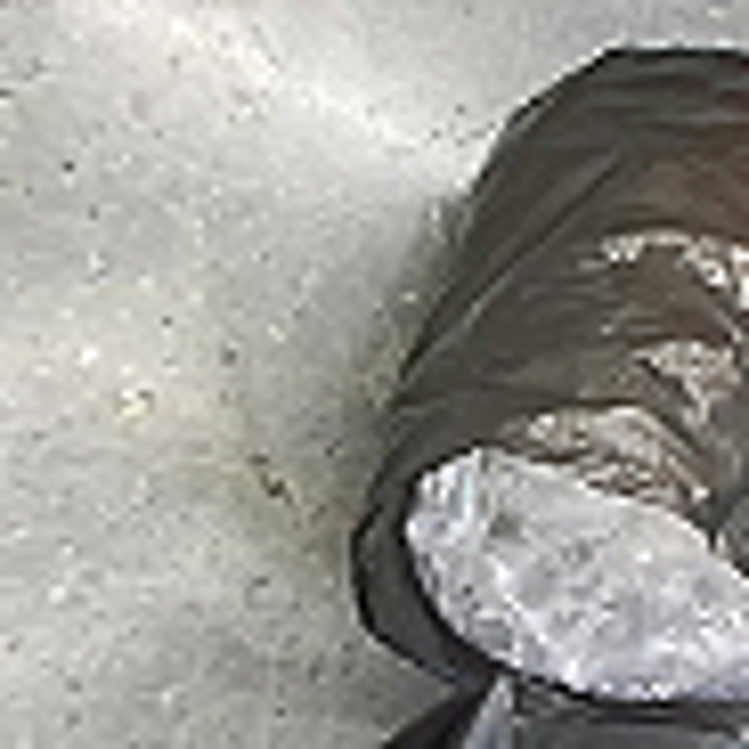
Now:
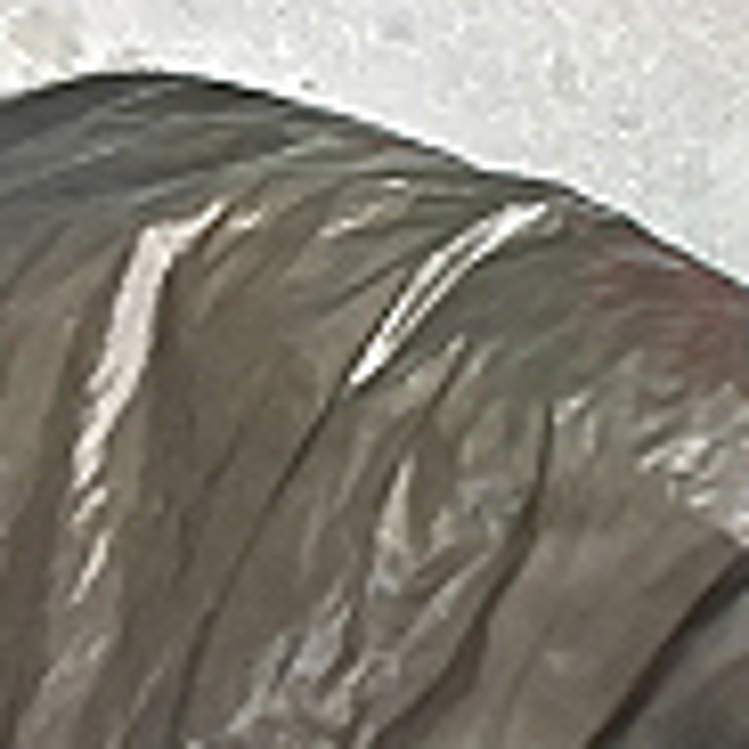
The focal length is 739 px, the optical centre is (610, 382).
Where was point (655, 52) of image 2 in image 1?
out of view
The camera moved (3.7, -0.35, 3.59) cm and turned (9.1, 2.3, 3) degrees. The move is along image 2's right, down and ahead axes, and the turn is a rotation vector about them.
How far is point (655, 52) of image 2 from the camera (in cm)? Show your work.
In image 1: out of view, so can't triangulate
Depth ≈ 61.9 cm
